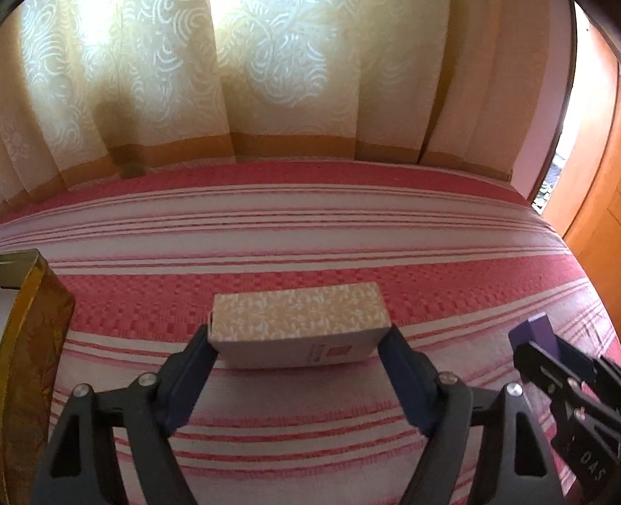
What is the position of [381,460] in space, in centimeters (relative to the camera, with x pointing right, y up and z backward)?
(3.8, -10.4, -9.1)

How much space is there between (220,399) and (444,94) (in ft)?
1.284

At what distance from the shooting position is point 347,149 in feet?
0.998

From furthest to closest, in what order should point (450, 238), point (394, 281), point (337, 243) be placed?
point (450, 238) → point (337, 243) → point (394, 281)

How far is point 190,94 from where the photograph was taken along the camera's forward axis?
0.671 ft

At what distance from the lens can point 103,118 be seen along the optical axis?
0.647 ft

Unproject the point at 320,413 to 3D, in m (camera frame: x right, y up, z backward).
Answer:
(0.006, -0.081, -0.109)

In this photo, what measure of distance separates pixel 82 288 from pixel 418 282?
26.7 cm

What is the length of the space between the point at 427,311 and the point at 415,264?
44 mm

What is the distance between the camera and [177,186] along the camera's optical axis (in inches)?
9.58

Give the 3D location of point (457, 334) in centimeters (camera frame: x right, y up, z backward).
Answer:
(10.4, -5.6, -14.9)

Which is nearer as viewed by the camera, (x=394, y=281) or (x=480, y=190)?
(x=394, y=281)

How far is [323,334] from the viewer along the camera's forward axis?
0.321ft

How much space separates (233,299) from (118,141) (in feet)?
0.954

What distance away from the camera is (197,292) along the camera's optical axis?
154 millimetres

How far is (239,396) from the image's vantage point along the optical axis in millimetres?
111

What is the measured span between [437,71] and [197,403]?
1.282 ft

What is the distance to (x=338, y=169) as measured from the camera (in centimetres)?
29.4

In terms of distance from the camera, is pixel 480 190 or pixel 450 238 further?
pixel 480 190

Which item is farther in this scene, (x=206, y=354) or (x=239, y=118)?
(x=239, y=118)

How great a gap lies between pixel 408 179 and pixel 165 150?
30.6 centimetres

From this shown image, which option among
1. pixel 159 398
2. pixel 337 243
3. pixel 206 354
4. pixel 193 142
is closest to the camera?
pixel 159 398

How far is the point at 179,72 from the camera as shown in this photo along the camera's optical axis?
180 mm
